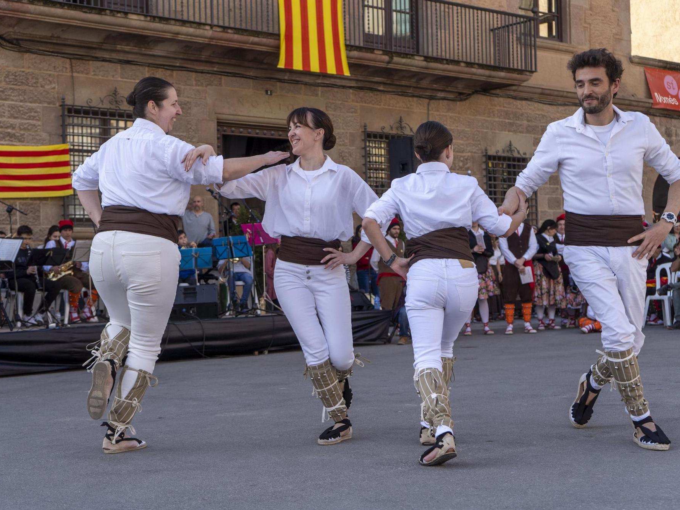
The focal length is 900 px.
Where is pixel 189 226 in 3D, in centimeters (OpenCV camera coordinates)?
(-235, -44, 1402)

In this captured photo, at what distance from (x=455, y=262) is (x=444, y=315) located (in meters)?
0.29

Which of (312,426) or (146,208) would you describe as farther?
(312,426)

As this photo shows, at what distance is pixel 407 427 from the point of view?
5.26m

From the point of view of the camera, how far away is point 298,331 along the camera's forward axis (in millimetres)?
4947

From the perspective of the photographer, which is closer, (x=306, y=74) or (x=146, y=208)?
(x=146, y=208)

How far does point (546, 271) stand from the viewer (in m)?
13.6

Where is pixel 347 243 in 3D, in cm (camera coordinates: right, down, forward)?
(14, -22, 1688)

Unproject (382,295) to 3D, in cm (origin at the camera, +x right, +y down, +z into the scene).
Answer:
(60, 58, 1290)

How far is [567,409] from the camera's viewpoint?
227 inches

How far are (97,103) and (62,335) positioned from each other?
19.7ft

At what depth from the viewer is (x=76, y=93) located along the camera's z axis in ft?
46.5

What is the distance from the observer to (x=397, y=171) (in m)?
12.6

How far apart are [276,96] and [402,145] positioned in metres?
4.53

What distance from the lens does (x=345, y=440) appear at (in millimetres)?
4880

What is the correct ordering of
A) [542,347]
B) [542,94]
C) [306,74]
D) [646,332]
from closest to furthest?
1. [542,347]
2. [646,332]
3. [306,74]
4. [542,94]

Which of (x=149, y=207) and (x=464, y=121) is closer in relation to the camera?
(x=149, y=207)

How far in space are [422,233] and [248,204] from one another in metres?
13.6

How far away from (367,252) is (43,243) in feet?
16.4

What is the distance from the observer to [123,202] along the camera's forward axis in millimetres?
4554

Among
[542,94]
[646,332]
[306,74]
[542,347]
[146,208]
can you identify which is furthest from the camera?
[542,94]

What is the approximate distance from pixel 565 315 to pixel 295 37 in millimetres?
6633

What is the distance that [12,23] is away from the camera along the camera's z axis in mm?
13165
